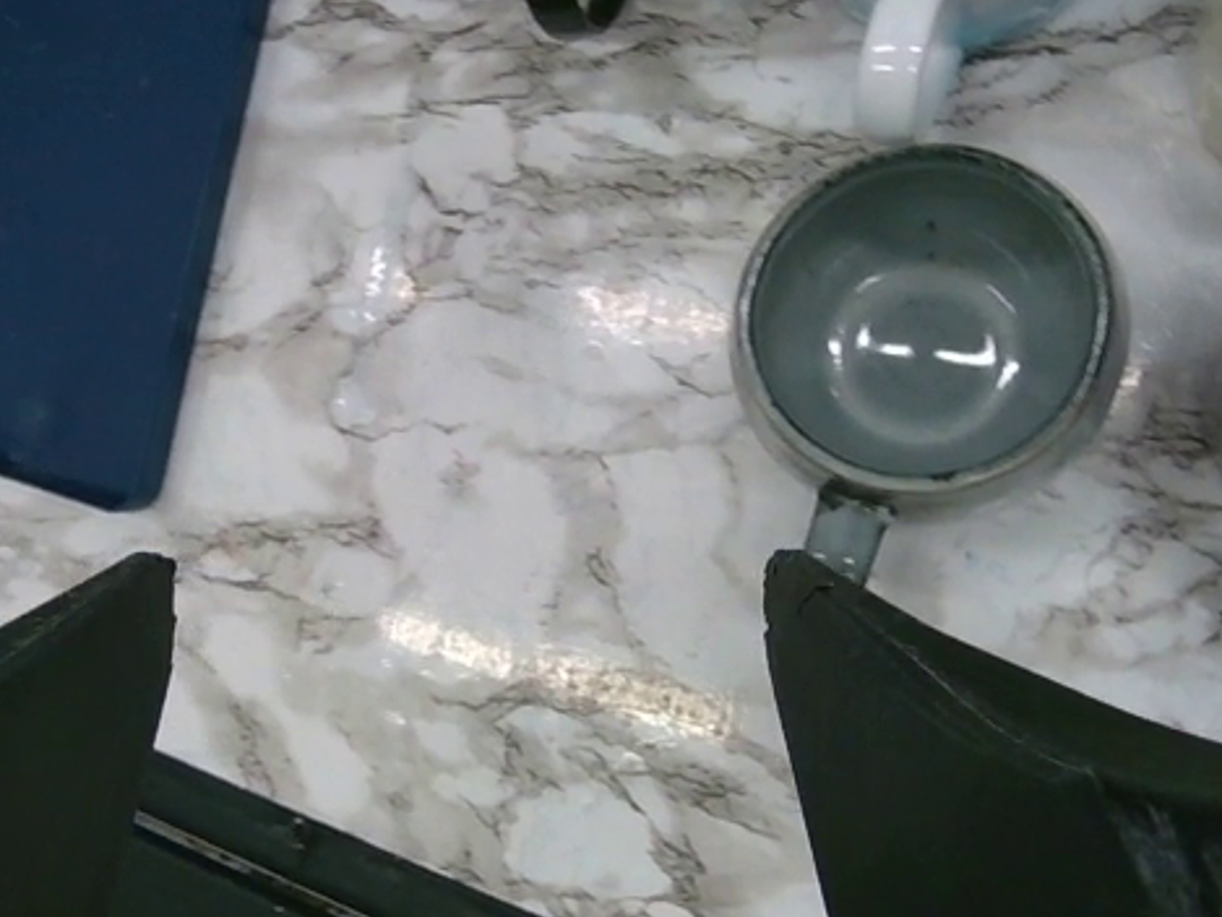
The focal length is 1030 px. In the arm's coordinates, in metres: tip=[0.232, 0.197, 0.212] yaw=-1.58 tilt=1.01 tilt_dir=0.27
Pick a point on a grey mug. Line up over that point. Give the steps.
Grey mug: pixel (931, 321)
Going straight down, the gripper lands at: (732, 547)
Error right in the picture ≈ 0.062 m
Error up in the picture ≈ 0.068 m
Picture right, in the arm's axes = (cos(yaw), sin(yaw)) = (cos(-1.58), sin(-1.58)) = (-0.009, -1.000)
Picture up, in the arm's axes = (-sin(yaw), cos(yaw)) = (1.000, -0.009)
Move = error right · picture right + error up · picture up = 0.062 · (-0.009, -1.000) + 0.068 · (1.000, -0.009) = (0.067, -0.063) m
New position = tip + move = (0.232, 0.197) + (0.067, -0.063) = (0.299, 0.134) m
Distance to move = √(0.067² + (-0.063)²) = 0.092 m
Lined up to begin with (within 0.02 m)? 0.092 ≥ 0.02, so no
